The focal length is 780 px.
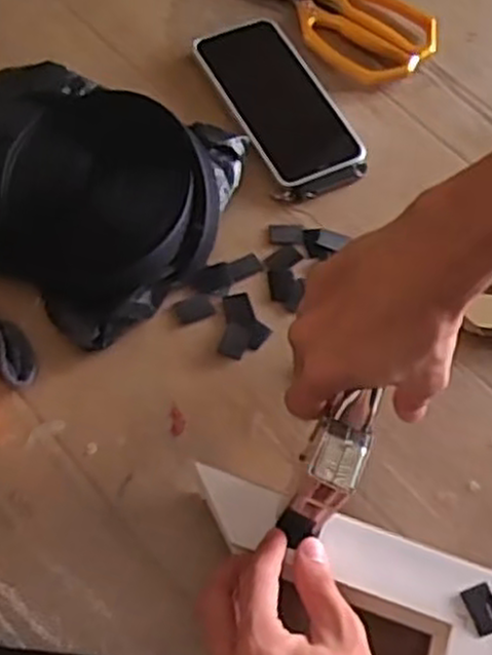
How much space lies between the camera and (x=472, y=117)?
64.3cm

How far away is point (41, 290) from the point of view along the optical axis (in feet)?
1.68

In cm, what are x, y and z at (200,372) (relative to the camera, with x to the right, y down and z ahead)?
(-3.0, 2.9, 51.5)

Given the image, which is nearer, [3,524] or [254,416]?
[3,524]

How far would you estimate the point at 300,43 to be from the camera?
648mm

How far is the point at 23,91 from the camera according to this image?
0.57m

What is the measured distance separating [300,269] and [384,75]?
201 mm

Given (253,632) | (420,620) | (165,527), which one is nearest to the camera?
(253,632)

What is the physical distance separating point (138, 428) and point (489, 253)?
9.87 inches

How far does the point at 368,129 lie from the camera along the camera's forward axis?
0.62m

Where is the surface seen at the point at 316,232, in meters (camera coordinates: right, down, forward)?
(0.052, -0.070, 0.572)

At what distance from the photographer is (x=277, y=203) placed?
0.58 m

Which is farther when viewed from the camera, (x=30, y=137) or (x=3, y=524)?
(x=30, y=137)

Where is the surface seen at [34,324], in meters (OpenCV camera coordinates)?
(-0.139, -0.002, 0.512)

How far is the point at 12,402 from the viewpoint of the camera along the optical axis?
0.49 meters

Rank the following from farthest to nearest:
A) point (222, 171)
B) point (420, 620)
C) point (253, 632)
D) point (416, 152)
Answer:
1. point (416, 152)
2. point (222, 171)
3. point (420, 620)
4. point (253, 632)

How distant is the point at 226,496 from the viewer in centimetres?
44.8

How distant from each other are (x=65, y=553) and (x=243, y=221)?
0.863 ft

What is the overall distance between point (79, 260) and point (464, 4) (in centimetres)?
44.6

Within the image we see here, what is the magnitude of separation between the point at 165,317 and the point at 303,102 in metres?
0.22

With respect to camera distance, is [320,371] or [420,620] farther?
[420,620]

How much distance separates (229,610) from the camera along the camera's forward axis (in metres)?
0.39
